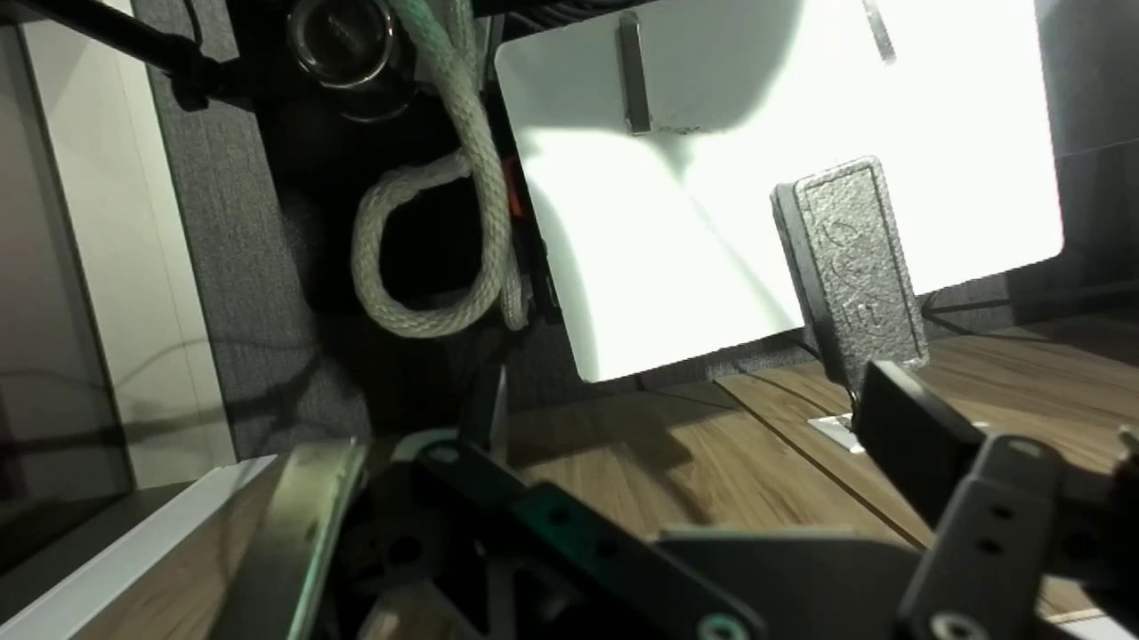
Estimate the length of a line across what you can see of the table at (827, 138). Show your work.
True size ≈ 29.8 cm
Endpoints: (536, 216), (1042, 81)
Apparent size = √((1042 - 536)² + (216 - 81)²) = 524 px
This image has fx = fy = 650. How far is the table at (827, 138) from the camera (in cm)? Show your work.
Depth = focal length × true size / apparent size = 650 × 29.8 / 524 = 37.0 cm
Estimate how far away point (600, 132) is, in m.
0.365
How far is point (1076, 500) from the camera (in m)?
0.111
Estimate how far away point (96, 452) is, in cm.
128.8
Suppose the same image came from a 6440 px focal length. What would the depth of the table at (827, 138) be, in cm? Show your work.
Depth = focal length × true size / apparent size = 6440 × 29.8 / 524 = 366.2 cm
